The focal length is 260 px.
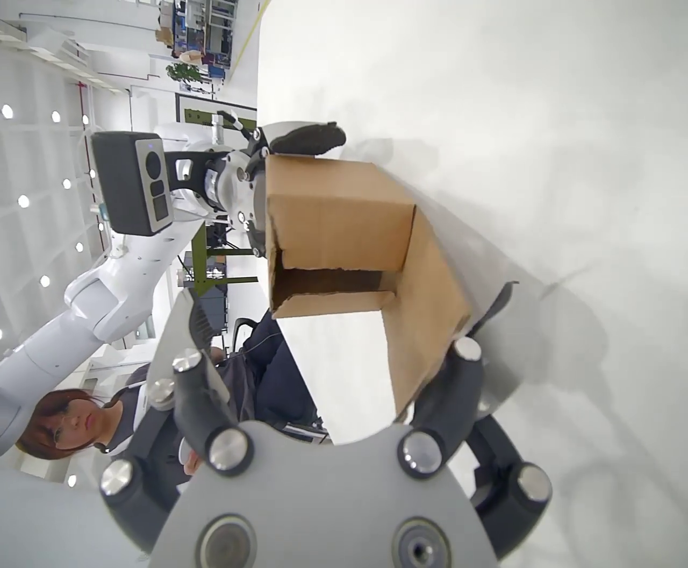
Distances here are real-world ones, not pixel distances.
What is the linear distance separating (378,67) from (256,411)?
0.866 m

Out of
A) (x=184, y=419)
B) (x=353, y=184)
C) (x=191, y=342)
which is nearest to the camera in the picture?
(x=184, y=419)

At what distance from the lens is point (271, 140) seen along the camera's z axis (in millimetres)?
177

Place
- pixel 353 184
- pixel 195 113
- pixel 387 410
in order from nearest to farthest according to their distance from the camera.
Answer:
pixel 353 184 → pixel 387 410 → pixel 195 113

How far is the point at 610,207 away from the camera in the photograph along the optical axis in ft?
0.270

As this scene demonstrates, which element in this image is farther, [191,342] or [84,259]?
[84,259]

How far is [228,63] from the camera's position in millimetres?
4124

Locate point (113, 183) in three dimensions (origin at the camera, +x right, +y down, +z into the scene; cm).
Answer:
(-14.5, -5.5, 15.5)

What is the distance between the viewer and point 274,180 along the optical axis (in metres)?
0.135

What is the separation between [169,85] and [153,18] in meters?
1.373

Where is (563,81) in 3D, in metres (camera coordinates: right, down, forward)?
(0.089, -0.074, 0.091)

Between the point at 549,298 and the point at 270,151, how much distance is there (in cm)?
18.9

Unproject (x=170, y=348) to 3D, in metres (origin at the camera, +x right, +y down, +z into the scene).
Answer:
(-0.061, 0.029, 0.089)

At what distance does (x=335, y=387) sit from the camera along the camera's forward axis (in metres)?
0.309

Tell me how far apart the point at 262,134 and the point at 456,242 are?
0.156 meters

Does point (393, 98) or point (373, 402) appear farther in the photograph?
point (373, 402)

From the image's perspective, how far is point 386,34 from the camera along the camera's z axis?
183 millimetres

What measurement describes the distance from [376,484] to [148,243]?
1.259 feet

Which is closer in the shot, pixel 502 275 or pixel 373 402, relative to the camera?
pixel 502 275

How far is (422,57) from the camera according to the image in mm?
155

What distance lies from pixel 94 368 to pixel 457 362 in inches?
250.73

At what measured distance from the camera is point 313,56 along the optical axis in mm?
292

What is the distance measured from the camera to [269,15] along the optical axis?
436mm
